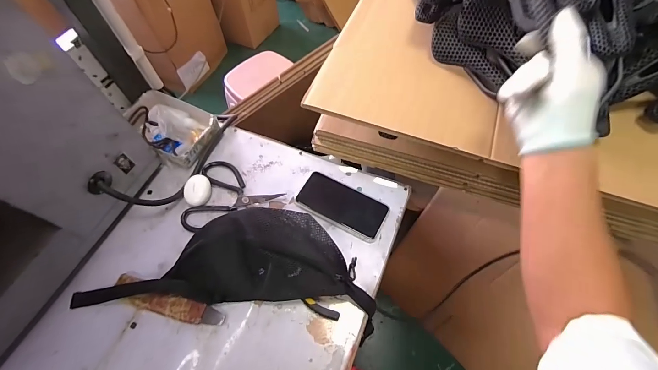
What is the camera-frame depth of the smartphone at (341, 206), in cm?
55.4
